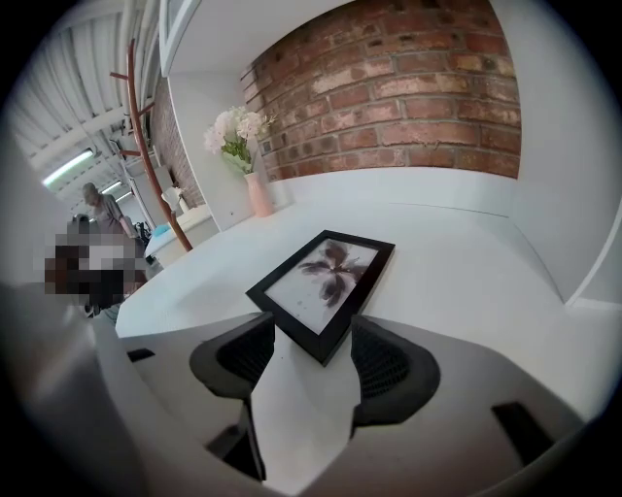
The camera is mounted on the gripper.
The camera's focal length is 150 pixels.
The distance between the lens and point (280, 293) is 16 cm.
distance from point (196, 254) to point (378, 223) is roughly 44 cm
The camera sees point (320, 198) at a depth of 43 cm.
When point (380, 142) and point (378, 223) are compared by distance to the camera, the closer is point (378, 223).
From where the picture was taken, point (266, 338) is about 8 cm away.
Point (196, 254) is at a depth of 33 cm.
